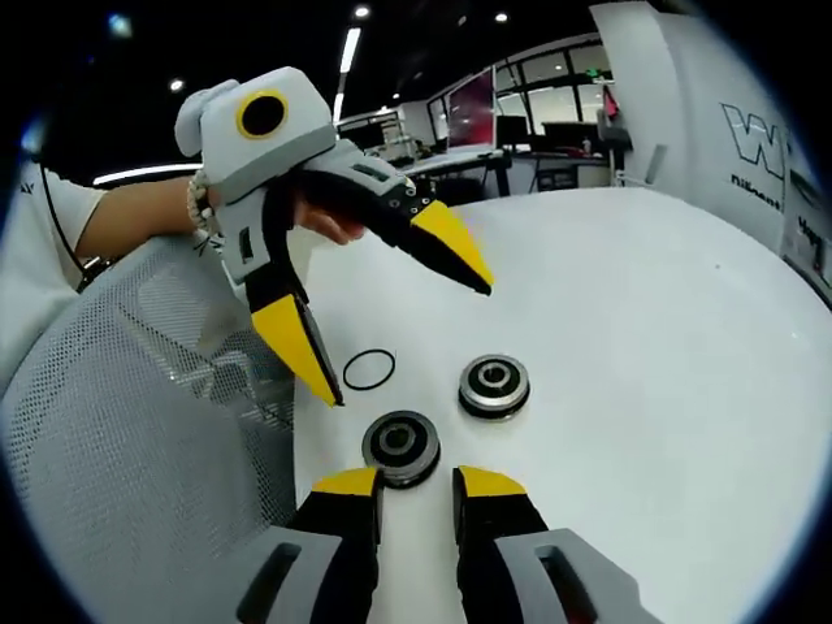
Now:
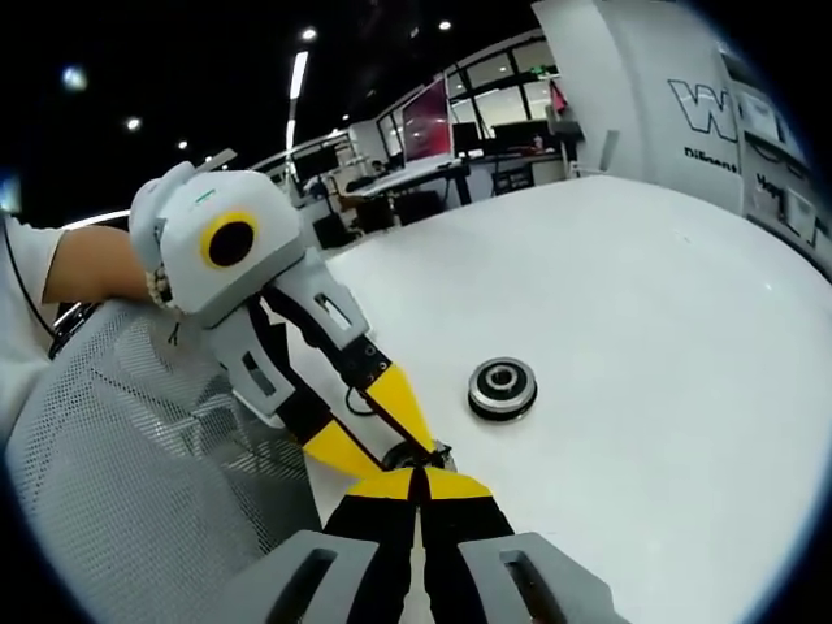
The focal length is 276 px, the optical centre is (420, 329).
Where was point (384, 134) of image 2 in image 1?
[433, 117]
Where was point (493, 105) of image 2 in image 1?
[545, 103]
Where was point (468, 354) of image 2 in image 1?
[467, 346]
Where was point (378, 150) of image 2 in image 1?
[426, 132]
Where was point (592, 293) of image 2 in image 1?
[610, 303]
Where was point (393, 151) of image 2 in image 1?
[440, 135]
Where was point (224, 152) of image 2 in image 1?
hidden
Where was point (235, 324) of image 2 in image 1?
moved
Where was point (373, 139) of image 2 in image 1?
[422, 121]
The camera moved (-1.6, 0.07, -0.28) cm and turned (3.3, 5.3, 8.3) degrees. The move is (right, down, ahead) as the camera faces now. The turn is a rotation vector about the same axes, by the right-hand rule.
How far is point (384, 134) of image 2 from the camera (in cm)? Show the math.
In image 1: (433, 117)
Lens distortion: too large to triangulate
Estimated depth ≈ 383.9 cm
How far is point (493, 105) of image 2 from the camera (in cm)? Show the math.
In image 1: (545, 103)
Lens distortion: too large to triangulate
Estimated depth ≈ 245.9 cm
